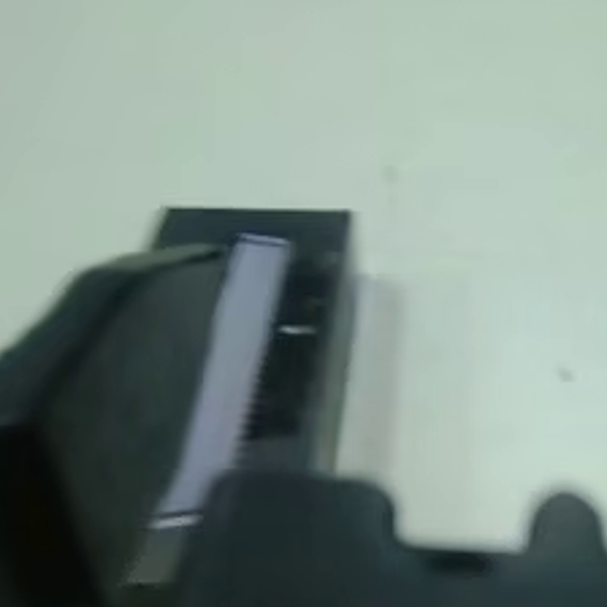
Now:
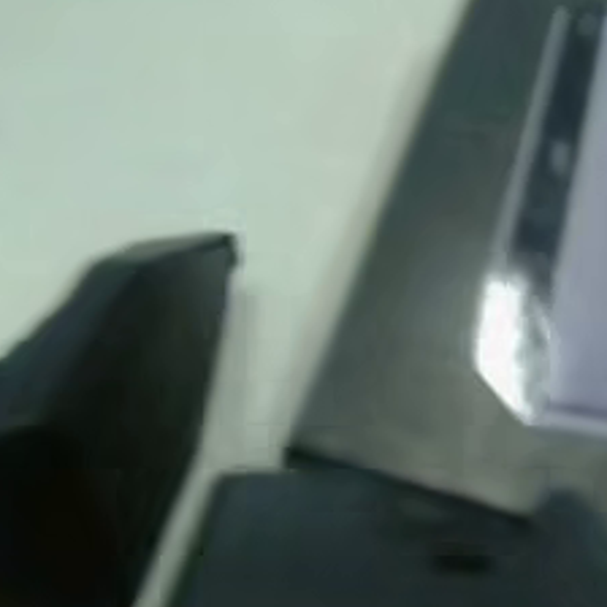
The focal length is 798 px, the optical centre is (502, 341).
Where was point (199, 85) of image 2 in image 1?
out of view
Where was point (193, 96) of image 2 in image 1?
out of view
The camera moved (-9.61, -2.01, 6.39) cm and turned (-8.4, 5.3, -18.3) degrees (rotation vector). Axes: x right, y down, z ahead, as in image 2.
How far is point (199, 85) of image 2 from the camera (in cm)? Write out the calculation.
In image 1: out of view, so can't triangulate
Estimated depth ≈ 13.0 cm
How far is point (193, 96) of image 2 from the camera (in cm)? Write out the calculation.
In image 1: out of view, so can't triangulate
Estimated depth ≈ 12.9 cm
